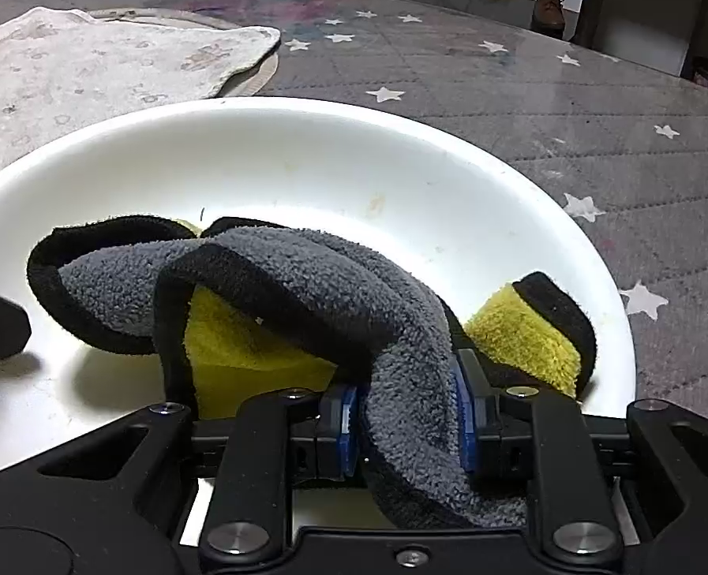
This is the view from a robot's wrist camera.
Along the viewing direction, how far away is the spot at pixel column 267, row 276?
(a) 4.5 inches
(b) 6.8 inches
(a)
Along the viewing direction, how far away is the spot at pixel column 560, row 477?
(a) 1.3 inches
(b) 2.7 inches
(c) 0.6 inches
(d) 0.3 inches
(b)
Along the viewing direction, how far away is the spot at pixel column 597, row 284?
(a) 29.4 inches
(b) 6.1 inches
(c) 2.8 inches
(d) 13.4 inches
(b)
Along the viewing direction, how far away is the spot at pixel column 420, row 464?
(a) 7.2 inches
(b) 4.1 inches
(b)
Along the viewing direction, how far away is the spot at pixel column 572, row 62?
(a) 17.7 inches
(b) 31.1 inches
(a)
Along the viewing direction, how far away is the spot at pixel column 129, row 78?
(a) 7.8 inches
(b) 14.6 inches
(c) 4.2 inches
(b)
